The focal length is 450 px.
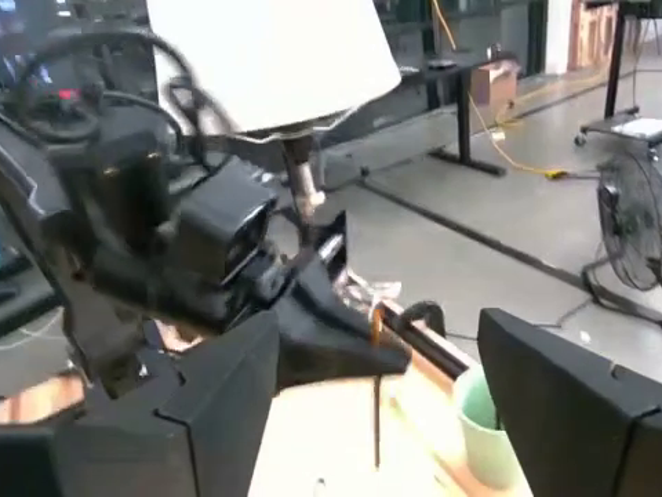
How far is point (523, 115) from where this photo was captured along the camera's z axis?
4000 mm

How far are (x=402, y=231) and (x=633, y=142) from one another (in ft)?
5.56

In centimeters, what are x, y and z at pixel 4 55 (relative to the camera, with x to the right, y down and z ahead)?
(-76.0, -44.9, 106.0)

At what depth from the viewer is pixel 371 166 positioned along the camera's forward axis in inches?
142.03

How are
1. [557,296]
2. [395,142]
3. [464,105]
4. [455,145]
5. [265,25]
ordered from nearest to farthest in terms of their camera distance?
[265,25] < [557,296] < [464,105] < [455,145] < [395,142]

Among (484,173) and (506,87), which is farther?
(506,87)

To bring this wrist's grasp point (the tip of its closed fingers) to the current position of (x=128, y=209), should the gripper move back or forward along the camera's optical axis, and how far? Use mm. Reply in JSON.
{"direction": "forward", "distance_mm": 144}

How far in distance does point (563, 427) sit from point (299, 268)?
0.675 feet

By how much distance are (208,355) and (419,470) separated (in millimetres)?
475

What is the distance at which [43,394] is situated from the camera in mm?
688

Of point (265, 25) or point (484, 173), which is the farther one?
point (484, 173)

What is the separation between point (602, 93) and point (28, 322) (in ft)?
16.05

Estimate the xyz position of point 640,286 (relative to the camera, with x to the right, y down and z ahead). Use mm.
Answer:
(1186, 145, 1664)

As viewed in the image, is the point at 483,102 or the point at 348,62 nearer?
the point at 348,62

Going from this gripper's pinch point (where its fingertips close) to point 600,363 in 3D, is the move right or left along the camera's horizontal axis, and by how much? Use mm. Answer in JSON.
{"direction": "right", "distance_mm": 32}

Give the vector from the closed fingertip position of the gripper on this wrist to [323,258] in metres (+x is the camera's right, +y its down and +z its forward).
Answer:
(-0.018, -0.012, 0.169)

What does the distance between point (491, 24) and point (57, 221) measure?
5.21 meters

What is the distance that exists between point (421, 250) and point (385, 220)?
44.4 cm

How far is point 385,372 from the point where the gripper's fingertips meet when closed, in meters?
0.14

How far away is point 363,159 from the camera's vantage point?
376.4 cm

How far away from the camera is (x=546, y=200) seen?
8.607ft

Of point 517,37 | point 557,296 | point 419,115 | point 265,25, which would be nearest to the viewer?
point 265,25

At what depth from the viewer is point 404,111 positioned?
171.39 inches

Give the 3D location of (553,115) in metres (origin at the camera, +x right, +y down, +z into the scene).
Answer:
(1.961, -1.171, 3.858)

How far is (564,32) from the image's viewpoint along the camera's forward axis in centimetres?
481.2

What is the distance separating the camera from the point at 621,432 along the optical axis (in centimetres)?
5.9

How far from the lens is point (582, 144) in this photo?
3203 millimetres
